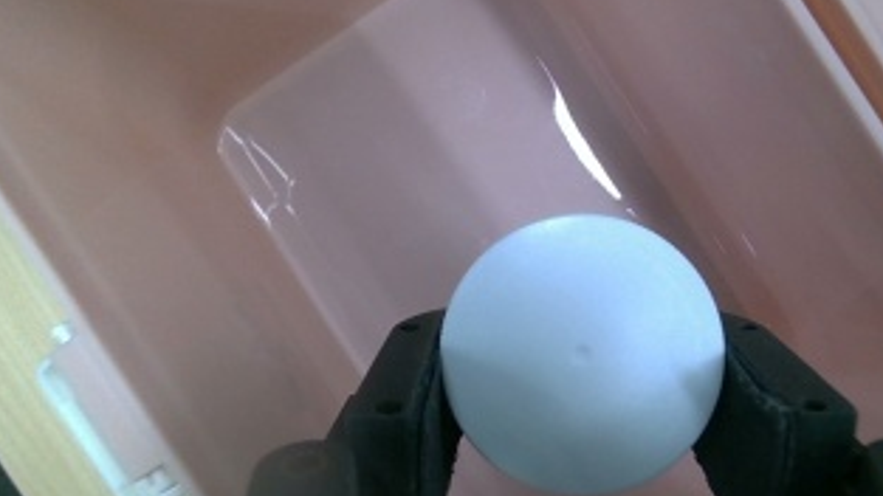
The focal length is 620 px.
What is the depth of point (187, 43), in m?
0.21
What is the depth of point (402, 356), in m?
0.09
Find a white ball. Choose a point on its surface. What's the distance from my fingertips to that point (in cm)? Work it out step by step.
Where the fingertips would meet: at (566, 356), depth ≈ 11.2 cm
White ball: at (582, 345), depth ≈ 8.1 cm
Forward = object depth - fingertip depth = 8.1 - 11.2 = -3.1 cm
Right of the fingertips ≈ 0.0 cm
Down from the fingertips ≈ -0.3 cm
Total distance = √(forward² + right² + down²) = √((-3.1)² + 0.0² + (-0.3)²) = 3.1 cm
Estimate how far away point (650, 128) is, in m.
0.24
